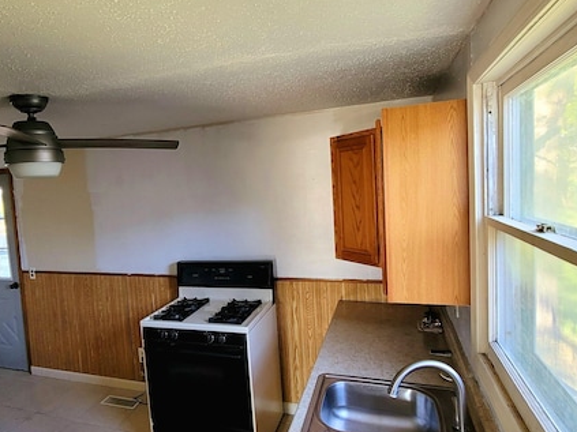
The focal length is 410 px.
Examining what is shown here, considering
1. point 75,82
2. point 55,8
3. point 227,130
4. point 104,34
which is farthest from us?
point 227,130

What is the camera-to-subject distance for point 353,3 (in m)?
1.20

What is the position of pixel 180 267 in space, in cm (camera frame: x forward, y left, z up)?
(333, 91, -44)

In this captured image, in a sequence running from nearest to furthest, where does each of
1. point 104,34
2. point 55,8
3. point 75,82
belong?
point 55,8, point 104,34, point 75,82

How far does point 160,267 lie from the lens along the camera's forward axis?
3.46 m

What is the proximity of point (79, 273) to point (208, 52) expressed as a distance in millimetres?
3008

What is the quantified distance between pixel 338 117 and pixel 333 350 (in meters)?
1.64

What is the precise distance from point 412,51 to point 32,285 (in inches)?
155

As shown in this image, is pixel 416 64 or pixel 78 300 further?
pixel 78 300

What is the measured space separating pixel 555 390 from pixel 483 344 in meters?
0.48

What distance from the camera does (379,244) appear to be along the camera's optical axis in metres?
1.86

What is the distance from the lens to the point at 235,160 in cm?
321

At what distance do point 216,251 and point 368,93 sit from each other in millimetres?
1676

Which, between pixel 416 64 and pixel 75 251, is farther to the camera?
pixel 75 251

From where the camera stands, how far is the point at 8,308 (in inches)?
155

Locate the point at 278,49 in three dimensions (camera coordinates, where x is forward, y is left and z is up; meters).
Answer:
(1.53, 0.04, 0.62)

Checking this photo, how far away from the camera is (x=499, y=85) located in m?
1.46

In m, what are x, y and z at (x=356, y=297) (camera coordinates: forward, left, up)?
(3.11, -0.48, -0.60)

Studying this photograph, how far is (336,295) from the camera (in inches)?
123

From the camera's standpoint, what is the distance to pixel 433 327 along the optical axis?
2464mm

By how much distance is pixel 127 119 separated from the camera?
2638 millimetres

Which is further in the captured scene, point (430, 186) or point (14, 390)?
point (14, 390)

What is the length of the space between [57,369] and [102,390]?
0.63m
